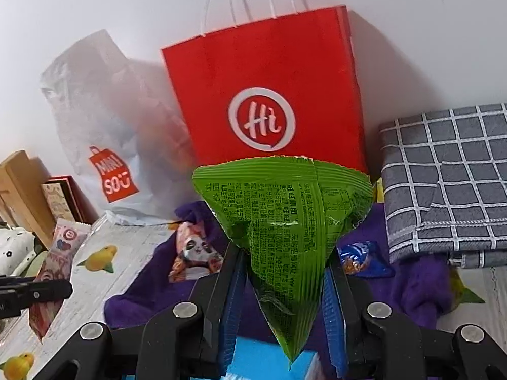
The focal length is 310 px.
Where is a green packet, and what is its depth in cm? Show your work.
Location: (285, 209)
Edge pixels: (251, 261), (372, 196)
Span in the image = √((372 - 251)² + (261 - 196)²) = 137 px
Real span ≈ 4.9 cm
Distance = focal length × real span / span in the image = 310 × 4.9 / 137 = 11.1 cm
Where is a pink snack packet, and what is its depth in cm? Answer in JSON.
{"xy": [69, 234], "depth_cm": 24.0}
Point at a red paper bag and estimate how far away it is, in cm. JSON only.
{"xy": [271, 85], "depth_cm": 34.6}
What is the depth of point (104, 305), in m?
0.348
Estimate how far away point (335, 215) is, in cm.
10.1
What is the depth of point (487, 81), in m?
0.372
